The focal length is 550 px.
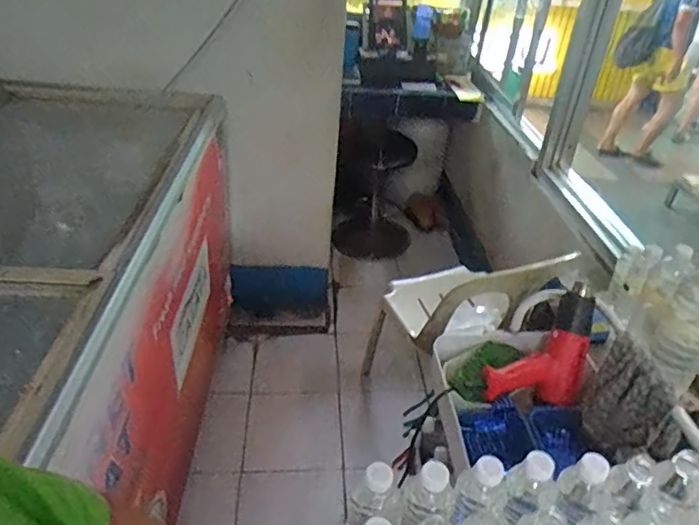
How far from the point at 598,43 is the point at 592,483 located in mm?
1358

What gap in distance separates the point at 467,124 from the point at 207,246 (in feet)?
4.461

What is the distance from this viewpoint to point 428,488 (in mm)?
549

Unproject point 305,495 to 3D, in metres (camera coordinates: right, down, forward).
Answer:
(-0.117, 0.619, 1.466)

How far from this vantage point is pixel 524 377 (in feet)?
3.156

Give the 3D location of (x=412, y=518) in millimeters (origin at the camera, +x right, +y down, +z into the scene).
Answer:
(63, 256, 551)

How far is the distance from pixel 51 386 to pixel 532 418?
0.745m

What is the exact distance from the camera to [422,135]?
7.829ft

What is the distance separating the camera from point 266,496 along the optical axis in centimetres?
148.5

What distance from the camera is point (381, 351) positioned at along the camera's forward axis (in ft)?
6.067

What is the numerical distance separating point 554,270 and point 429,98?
114.3 centimetres

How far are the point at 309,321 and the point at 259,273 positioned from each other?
265 millimetres

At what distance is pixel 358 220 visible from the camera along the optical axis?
8.048 feet

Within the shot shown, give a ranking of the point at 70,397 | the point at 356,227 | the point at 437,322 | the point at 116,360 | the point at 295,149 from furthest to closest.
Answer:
the point at 356,227
the point at 295,149
the point at 437,322
the point at 116,360
the point at 70,397

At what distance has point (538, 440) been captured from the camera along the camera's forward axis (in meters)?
0.928

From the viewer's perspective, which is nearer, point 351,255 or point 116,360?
point 116,360

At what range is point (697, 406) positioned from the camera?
0.994 m

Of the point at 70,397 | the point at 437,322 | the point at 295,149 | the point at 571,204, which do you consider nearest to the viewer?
the point at 70,397

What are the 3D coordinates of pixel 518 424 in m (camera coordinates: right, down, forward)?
(0.290, 0.276, 0.943)

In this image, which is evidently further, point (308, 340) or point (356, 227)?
point (356, 227)

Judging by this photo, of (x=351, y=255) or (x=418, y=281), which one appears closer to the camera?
(x=418, y=281)

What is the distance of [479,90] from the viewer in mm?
2269

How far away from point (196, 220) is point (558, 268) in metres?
0.943
